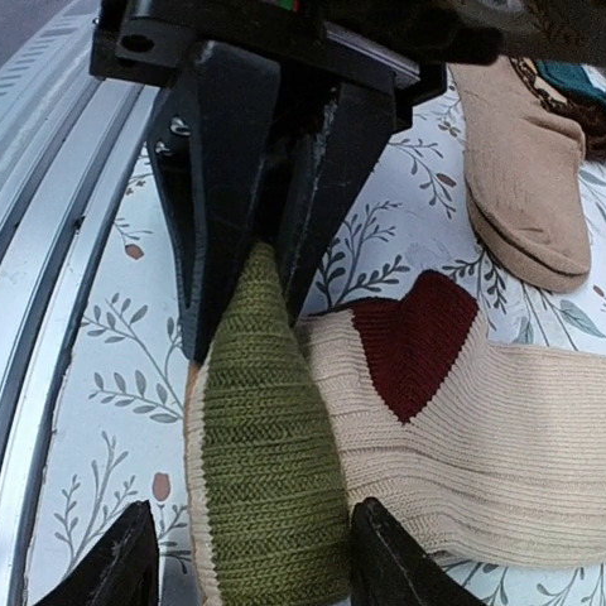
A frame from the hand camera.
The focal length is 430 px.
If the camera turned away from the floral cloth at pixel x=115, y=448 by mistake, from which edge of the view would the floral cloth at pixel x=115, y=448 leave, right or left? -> left
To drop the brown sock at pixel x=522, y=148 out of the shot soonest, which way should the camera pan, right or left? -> left
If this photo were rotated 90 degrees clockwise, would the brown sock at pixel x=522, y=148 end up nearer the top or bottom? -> bottom
